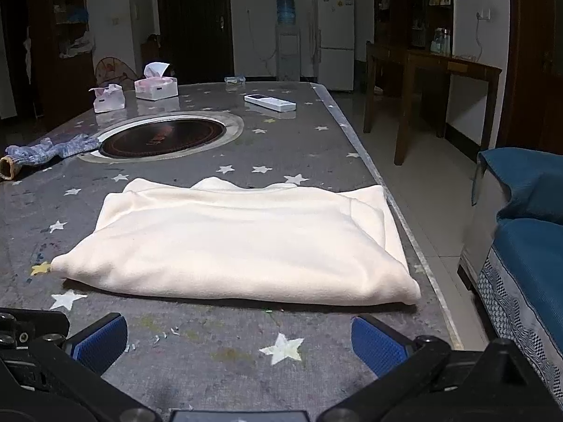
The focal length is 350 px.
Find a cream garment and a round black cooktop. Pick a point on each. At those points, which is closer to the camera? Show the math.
Cream garment: pixel (214, 238), depth: about 27.4 cm
Round black cooktop: pixel (159, 137), depth: about 61.3 cm
Comparison: 27.4 < 61.3
Answer: cream garment
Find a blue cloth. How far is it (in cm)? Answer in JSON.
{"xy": [529, 170], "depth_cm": 79.8}
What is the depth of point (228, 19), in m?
4.23
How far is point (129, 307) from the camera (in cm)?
24.3
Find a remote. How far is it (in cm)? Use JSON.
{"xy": [271, 103], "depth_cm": 72.5}
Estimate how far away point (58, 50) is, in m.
3.14
